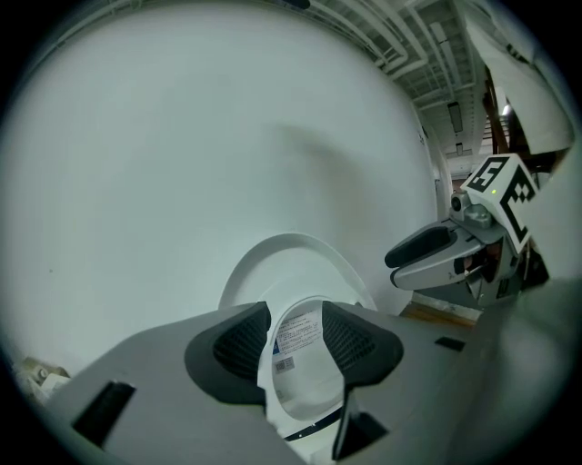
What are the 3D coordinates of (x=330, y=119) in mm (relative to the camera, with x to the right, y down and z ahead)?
(139, -427, 419)

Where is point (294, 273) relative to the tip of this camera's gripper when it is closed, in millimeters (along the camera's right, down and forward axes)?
(-6, 40, 199)

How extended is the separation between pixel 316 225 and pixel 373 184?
14.23 inches

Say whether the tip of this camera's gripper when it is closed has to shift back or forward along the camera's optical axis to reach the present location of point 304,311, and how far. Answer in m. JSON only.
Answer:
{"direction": "forward", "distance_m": 0.189}

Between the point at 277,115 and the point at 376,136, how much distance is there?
555mm

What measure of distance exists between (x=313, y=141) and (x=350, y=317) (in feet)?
1.532

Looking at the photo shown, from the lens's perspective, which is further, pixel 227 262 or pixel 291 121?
pixel 291 121

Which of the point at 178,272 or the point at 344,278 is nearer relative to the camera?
the point at 178,272

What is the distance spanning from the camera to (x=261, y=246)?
26.7 cm

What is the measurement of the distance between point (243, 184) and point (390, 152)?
82.7 cm

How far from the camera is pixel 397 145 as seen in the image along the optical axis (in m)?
0.686

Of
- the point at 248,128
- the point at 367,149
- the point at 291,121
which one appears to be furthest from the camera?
the point at 367,149

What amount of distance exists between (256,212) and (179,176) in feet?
0.640

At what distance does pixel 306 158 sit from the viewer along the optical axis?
377 mm

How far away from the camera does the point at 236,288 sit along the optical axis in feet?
0.812

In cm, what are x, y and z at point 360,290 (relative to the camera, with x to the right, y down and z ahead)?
(17.5, 14.9, 32.4)

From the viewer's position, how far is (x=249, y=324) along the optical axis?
0.087 meters

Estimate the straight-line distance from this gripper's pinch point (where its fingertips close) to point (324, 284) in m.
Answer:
0.242

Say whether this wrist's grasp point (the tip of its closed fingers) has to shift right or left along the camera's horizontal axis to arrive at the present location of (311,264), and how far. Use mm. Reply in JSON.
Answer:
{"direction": "right", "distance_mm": 36}

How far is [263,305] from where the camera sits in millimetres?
104

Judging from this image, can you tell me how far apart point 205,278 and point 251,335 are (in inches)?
9.43

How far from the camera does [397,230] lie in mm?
642

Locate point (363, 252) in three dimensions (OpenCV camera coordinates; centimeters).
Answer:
(27.3, 7.4, 50.2)

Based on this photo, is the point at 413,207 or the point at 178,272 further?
the point at 413,207

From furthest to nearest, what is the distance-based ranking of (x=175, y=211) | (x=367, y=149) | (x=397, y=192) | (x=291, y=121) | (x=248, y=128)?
(x=397, y=192) > (x=367, y=149) > (x=291, y=121) > (x=248, y=128) > (x=175, y=211)

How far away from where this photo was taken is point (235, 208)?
29.6cm

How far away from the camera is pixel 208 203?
0.888ft
